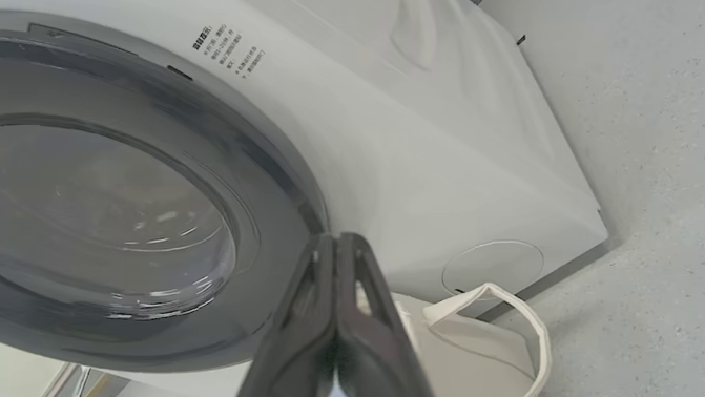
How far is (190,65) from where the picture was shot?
1.264 feet

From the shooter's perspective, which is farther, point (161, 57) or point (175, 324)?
point (175, 324)

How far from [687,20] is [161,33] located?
24.83 inches

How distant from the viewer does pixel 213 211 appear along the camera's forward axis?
0.55 m

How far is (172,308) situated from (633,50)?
683mm

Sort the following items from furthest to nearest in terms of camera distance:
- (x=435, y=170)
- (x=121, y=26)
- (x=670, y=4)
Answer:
(x=670, y=4) → (x=435, y=170) → (x=121, y=26)

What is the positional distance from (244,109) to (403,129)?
137mm

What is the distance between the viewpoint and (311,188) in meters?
0.45

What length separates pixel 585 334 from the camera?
581 millimetres

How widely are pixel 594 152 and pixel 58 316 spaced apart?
2.325ft

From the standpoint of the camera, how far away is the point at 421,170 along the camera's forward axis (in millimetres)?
482

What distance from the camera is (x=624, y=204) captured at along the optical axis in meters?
0.61

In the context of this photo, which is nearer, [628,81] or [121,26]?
[121,26]

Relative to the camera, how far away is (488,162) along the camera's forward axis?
0.48 m

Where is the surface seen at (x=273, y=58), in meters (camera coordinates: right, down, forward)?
(-0.061, -0.107, 0.389)

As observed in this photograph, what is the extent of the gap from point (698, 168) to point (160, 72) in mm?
548

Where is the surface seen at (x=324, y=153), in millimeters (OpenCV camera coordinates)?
(-27, -40, 463)

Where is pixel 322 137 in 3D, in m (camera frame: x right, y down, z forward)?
(-0.028, -0.053, 0.448)

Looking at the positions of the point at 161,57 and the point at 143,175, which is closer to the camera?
the point at 161,57

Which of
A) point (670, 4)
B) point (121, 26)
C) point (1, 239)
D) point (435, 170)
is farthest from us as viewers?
point (670, 4)

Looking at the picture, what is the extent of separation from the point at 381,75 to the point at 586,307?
0.36 m

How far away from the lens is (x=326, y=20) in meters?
0.43

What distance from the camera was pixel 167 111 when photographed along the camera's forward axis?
1.224 ft
